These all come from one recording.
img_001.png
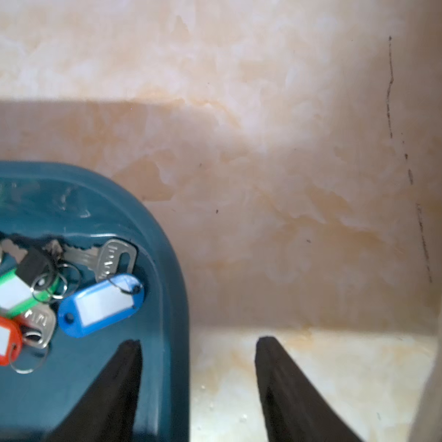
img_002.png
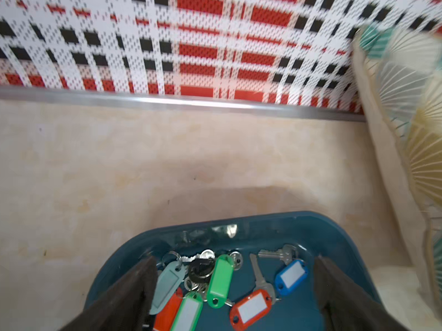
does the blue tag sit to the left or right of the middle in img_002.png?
right
